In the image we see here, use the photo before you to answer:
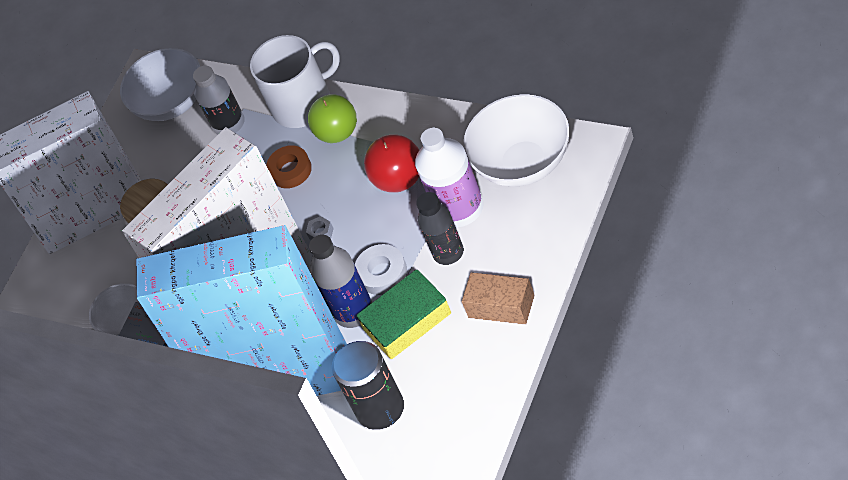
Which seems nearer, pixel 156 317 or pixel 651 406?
pixel 156 317

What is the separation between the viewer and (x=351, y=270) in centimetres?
263.4

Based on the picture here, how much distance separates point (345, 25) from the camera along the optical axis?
13.654ft

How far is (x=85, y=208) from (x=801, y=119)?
4.874ft

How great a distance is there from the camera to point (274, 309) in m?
2.493

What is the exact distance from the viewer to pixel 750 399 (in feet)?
11.321

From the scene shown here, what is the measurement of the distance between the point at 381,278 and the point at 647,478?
0.888m

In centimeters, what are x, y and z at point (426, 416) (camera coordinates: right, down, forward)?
(0.3, 22.8, 260.9)

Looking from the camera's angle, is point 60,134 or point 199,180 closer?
point 199,180

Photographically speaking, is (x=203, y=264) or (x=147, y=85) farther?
(x=147, y=85)

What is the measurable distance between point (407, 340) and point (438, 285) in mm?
101

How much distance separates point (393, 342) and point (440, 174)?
0.231 m

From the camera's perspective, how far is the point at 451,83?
13.143 ft

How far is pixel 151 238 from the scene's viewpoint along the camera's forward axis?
2498 millimetres

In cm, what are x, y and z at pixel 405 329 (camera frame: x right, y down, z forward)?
(-2.4, 11.7, 264.4)

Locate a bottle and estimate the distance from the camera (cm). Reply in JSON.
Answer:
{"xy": [439, 229], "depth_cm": 267.0}

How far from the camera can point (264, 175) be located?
2583mm

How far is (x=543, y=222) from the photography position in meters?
2.738
